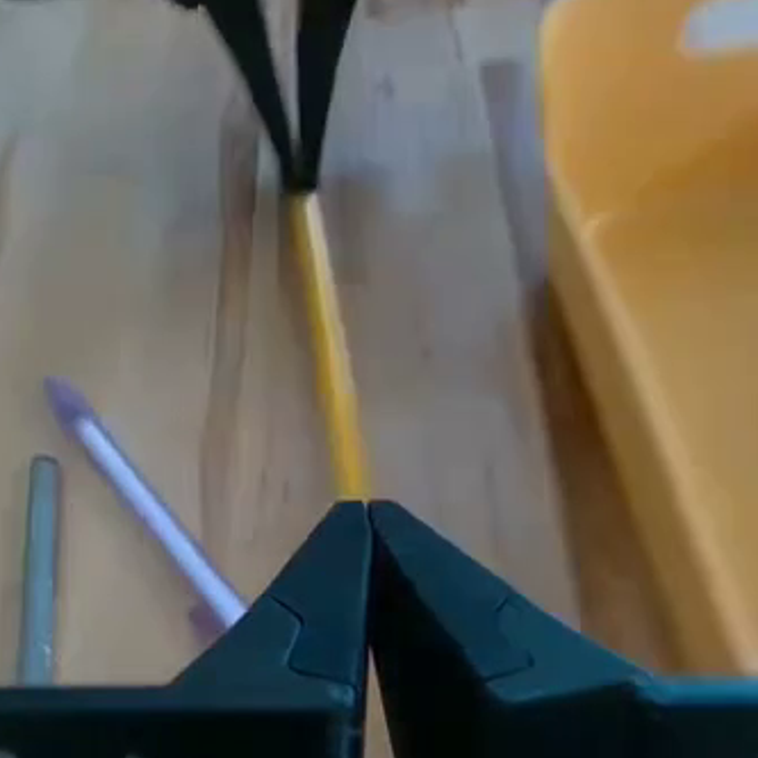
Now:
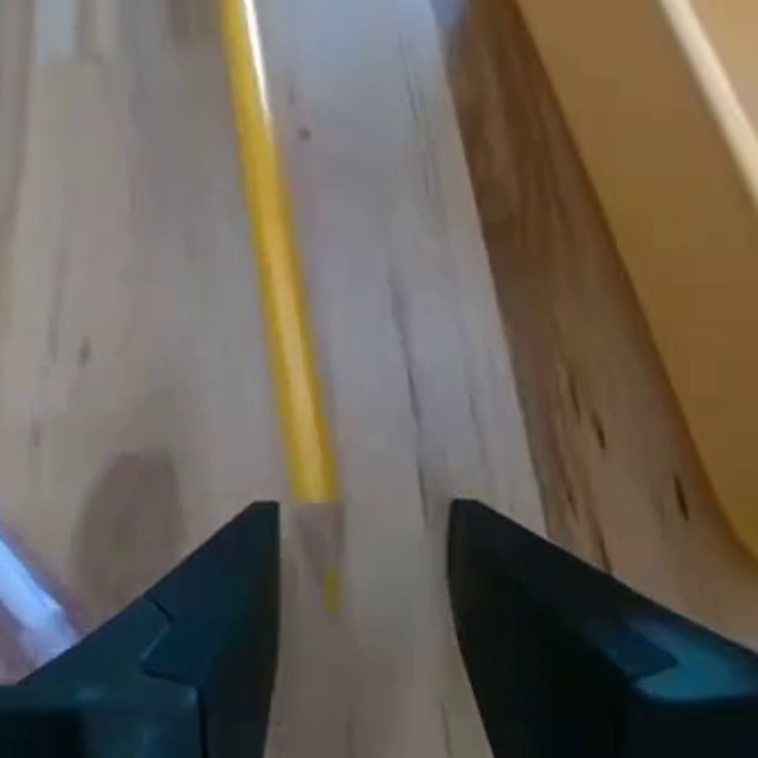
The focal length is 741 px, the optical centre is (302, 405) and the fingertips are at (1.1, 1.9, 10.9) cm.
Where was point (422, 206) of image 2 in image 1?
[506, 405]
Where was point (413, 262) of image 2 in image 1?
[499, 446]
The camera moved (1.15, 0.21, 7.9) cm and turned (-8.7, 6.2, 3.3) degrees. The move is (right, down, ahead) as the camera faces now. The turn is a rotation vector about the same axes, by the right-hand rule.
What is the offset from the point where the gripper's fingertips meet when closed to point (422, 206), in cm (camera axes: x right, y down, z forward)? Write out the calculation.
Same point in image 1: (506, 405)
Lens distortion: small
With the camera's turn undone = (506, 405) rotated by (8.7, -6.2, -3.3) degrees = (420, 283)
Shift in y = 283 - 206 = 77 px
Pixels from centre = 283 - 405 = -122 px
Depth = (focal length · move down - pixels from centre · move ahead) / shift = (741 · 0.21 - (-122) · 7.9) / 77 = (155.61 - (-963.8)) / 77 = 1119.41 / 77 = 14.5 cm
Right of the camera = (x - centre x) · depth / focal length = (422 - 302) · 14.5 / 741 = 2.3 cm
Down from the camera = (y - centre y) · depth / focal length = (206 - 405) · 14.5 / 741 = -3.9 cm
From the fingertips = (right, down, depth) - fingertips = (2.3, -3.9, 14.5) - (1.1, 1.9, 10.9) = (1.2, -5.8, 3.6) cm
If I closed now, would that point be between the fingertips? no
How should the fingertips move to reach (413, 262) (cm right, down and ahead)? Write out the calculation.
Same point in image 1: (499, 446)
Lens distortion: small
With the camera's turn undone = (499, 446) rotated by (8.7, -6.2, -3.3) degrees = (415, 325)
Shift in y = 325 - 262 = 63 px
Pixels from centre = 325 - 405 = -80 px
Depth = (focal length · move down - pixels from centre · move ahead) / shift = (741 · 0.21 - (-80) · 7.9) / 63 = (155.61 - (-632)) / 63 = 787.61 / 63 = 12.5 cm
Right of the camera = (x - centre x) · depth / focal length = (413 - 302) · 12.5 / 741 = 1.9 cm
Down from the camera = (y - centre y) · depth / focal length = (262 - 405) · 12.5 / 741 = -2.4 cm
From the fingertips = (right, down, depth) - fingertips = (1.9, -2.4, 12.5) - (1.1, 1.9, 10.9) = (0.8, -4.3, 1.6) cm
If I closed now, would that point be between the fingertips? no
